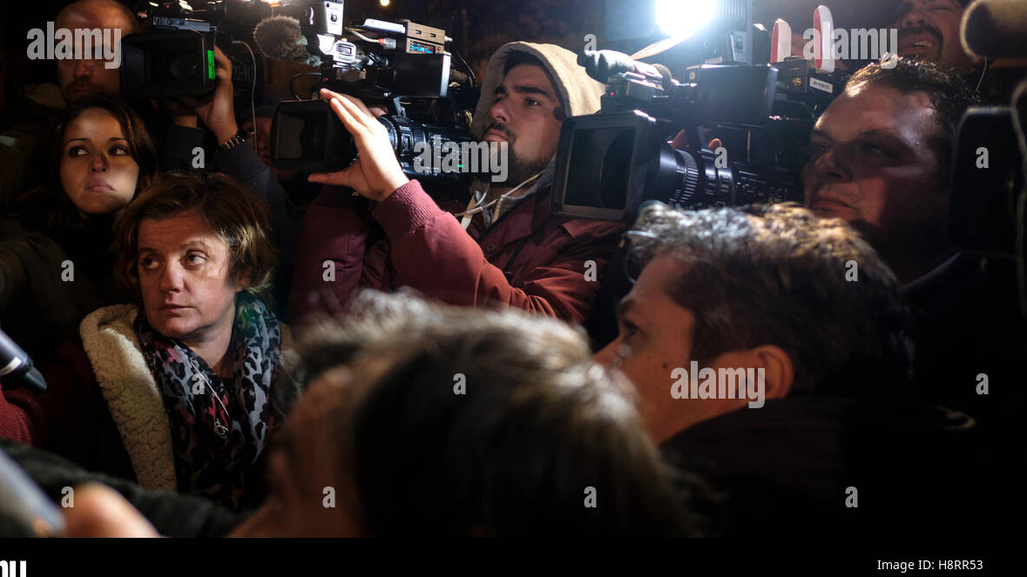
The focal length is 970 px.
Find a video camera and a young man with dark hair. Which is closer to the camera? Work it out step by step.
Video camera: pixel (693, 102), depth ≈ 137.0 cm
Young man with dark hair: pixel (793, 378), depth ≈ 101.2 cm
Compare the depths: 101.2 < 137.0
Closer to the camera: young man with dark hair
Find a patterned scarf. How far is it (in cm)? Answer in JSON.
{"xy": [219, 405], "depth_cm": 147.8}
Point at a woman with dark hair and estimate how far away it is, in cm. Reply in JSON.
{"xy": [169, 352], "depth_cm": 148.0}
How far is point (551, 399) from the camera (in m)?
0.79
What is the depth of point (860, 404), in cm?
98.2
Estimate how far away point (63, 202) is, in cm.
163.6
